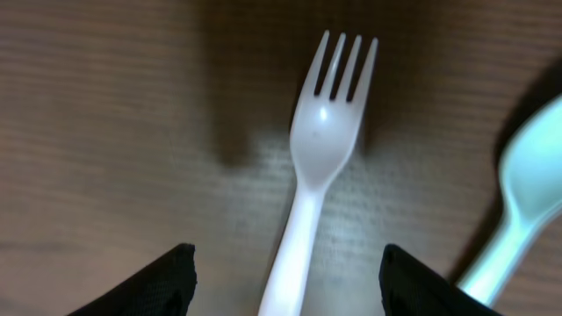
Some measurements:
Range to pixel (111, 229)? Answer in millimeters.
The camera is 145 millimeters from pixel (111, 229).
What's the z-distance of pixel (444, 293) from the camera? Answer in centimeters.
Estimated at 6.4 centimeters.
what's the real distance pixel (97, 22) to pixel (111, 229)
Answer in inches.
approx 3.9 inches
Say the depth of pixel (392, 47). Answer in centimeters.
Somewhere near 10.0 centimeters.
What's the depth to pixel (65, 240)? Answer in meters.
Roughly 0.152 meters.
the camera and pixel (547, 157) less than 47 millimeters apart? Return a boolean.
false
